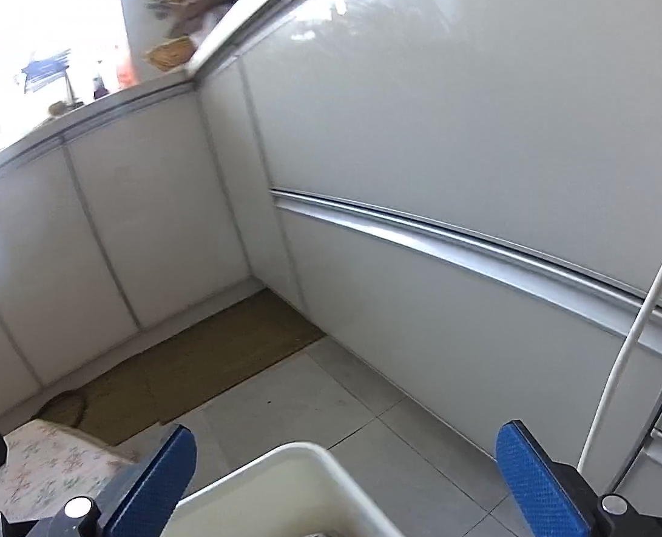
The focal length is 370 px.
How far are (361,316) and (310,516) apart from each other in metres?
0.35

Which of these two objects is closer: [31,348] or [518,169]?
[518,169]

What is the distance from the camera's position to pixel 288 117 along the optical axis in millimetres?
572

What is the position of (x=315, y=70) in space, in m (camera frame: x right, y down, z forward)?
(-0.022, -0.270, 0.455)

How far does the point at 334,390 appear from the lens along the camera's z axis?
30.54 inches

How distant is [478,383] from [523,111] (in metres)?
0.32

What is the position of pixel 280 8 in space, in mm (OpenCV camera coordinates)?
(-77, -390, 454)

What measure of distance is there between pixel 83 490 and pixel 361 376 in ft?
2.00

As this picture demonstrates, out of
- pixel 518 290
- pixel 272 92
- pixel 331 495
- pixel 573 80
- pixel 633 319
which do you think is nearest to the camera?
pixel 573 80

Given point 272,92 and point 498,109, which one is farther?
point 272,92

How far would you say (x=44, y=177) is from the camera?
777 millimetres

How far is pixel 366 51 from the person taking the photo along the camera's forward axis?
0.36m

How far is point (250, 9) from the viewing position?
0.48 metres

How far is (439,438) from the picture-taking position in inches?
23.73

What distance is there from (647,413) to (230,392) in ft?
2.72

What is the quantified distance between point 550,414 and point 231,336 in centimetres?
89.8

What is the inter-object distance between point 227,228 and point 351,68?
80.6cm

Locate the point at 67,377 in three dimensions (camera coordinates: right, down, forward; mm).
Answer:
(-846, 310, 938)

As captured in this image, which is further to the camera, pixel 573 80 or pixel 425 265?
pixel 425 265

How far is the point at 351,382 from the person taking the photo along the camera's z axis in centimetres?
79.0

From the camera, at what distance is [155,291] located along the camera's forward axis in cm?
104.5

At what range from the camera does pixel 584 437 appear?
0.29 meters

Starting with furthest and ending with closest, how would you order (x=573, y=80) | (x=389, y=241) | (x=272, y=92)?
(x=272, y=92) > (x=389, y=241) > (x=573, y=80)
